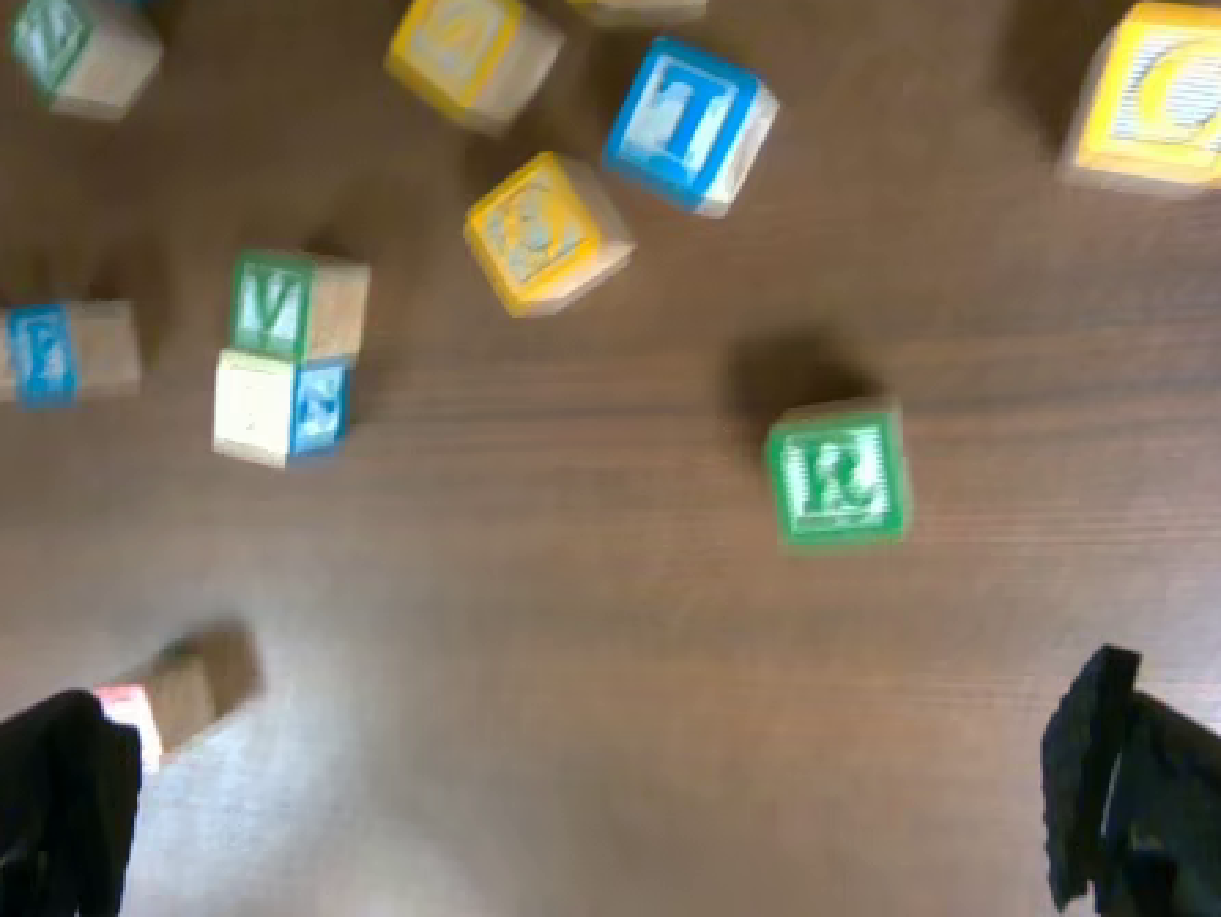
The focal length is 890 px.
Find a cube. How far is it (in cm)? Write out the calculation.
Location: (702, 110)
Endpoints: (661, 192), (722, 60)
Size in the image = √((722 - 661)² + (192 - 60)²) = 145 px
Real size ≈ 3.4 cm
Depth = focal length · real size / size in the image = 890 · 3.4 / 145 = 20.9 cm
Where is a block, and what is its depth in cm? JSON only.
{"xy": [1189, 64], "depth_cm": 18.0}
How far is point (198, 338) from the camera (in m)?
0.330
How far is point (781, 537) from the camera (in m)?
0.258
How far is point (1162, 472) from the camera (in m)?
0.219
